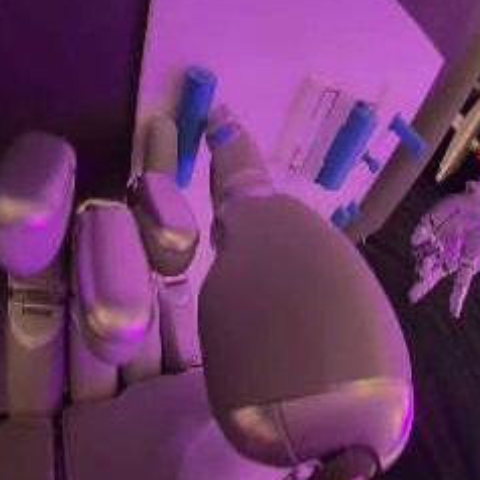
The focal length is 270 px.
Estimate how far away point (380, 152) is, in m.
0.30
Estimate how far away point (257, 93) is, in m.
0.15
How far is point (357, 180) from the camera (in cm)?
31.8
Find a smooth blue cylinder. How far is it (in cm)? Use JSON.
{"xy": [353, 134], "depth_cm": 17.9}
